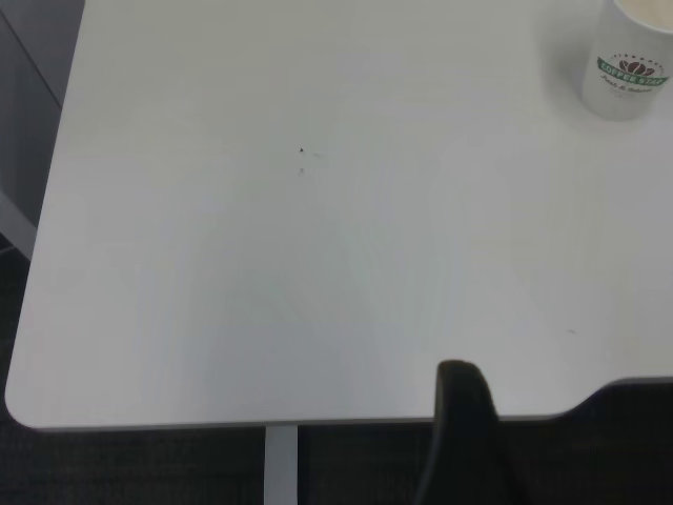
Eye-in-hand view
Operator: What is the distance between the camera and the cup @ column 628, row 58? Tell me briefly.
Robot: 515 mm or so.
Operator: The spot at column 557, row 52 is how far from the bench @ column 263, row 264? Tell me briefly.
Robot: Somewhere around 352 mm.
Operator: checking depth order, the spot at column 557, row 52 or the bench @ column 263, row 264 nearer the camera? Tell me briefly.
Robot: The bench @ column 263, row 264, I think.
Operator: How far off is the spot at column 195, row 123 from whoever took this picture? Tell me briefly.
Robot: About 595 mm.
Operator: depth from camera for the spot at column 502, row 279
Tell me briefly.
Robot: 520 mm or so.
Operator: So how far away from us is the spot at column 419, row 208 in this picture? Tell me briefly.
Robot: Looks like 551 mm.
